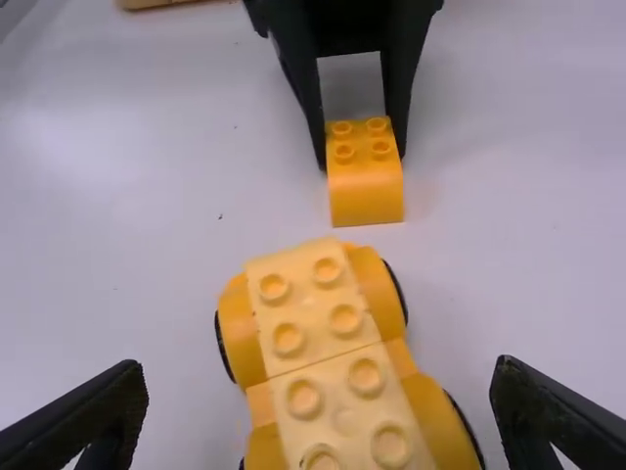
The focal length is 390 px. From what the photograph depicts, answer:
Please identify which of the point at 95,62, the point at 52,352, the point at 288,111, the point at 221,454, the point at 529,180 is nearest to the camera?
the point at 221,454

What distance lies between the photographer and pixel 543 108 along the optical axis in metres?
0.206

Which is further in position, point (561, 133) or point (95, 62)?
point (95, 62)

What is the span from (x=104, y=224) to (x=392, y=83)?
156mm

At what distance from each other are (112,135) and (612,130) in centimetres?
27.8

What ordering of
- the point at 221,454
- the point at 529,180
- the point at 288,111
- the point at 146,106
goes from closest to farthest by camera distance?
the point at 221,454 < the point at 529,180 < the point at 288,111 < the point at 146,106

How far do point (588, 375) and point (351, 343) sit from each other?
0.283 feet

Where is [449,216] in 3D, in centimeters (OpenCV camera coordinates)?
(6.0, -1.0, 17.1)

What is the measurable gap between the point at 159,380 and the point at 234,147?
128 mm

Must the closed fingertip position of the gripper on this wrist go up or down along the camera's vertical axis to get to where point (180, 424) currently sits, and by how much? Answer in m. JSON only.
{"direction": "down", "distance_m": 0.029}

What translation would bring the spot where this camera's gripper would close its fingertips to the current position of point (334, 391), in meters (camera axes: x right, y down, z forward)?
(0.004, 0.003, 0.001)

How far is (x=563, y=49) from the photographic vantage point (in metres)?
0.236

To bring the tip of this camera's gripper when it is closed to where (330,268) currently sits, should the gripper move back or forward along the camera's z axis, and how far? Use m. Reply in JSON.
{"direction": "forward", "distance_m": 0.022}

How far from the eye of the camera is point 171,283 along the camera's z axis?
167 millimetres

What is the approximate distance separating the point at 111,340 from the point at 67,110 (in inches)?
7.36

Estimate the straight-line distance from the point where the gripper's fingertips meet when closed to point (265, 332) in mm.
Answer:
21

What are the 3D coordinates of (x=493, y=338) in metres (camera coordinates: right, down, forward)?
(0.064, 0.036, 0.137)

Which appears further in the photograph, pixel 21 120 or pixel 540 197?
pixel 21 120

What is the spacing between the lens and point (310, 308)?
11.0 cm

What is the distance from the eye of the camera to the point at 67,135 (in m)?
0.241

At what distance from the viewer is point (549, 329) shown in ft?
0.449

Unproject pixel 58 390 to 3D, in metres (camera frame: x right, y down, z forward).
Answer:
(-0.097, 0.057, 0.143)

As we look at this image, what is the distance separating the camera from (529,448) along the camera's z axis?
80 millimetres

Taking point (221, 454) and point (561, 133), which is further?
point (561, 133)

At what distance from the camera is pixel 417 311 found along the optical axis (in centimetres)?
14.7

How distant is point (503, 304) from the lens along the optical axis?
0.144 m

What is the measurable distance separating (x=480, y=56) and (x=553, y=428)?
0.778 feet
